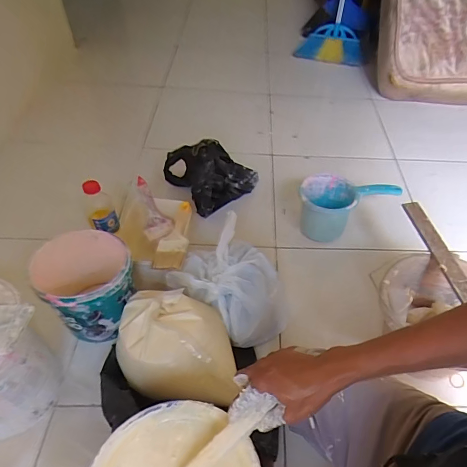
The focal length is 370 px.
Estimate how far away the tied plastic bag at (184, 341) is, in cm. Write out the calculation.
Edge pixels: (115, 348), (232, 348)
Physical span ≈ 20.6 cm
Span in pixels = 232 - 115 = 117 px
Distance from the camera = focal length · physical span / span in pixels = 370 · 20.6 / 117 = 65.1 cm
